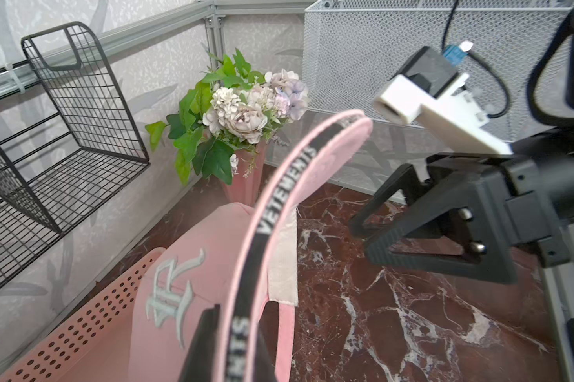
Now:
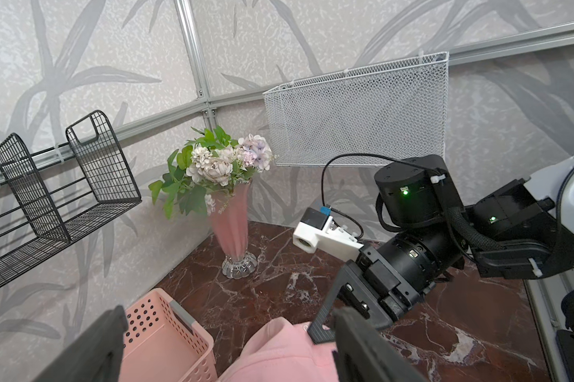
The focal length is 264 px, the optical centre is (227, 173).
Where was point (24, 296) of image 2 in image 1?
out of view
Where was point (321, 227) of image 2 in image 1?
moved
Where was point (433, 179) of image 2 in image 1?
moved
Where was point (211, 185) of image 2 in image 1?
[235, 140]
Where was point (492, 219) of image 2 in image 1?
moved
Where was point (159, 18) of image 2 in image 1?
out of view
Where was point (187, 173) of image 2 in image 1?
[203, 121]
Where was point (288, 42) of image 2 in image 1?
out of view
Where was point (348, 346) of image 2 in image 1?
on the gripper
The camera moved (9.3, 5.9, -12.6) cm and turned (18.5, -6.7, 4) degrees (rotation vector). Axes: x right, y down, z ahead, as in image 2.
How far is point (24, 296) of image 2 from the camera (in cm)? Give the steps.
Match in image 1: out of view, so can't triangulate
Depth by eye ≈ 51.9 cm
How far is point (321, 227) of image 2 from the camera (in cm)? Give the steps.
Match in image 1: it moved, so can't triangulate
Depth by eye ≈ 33.9 cm
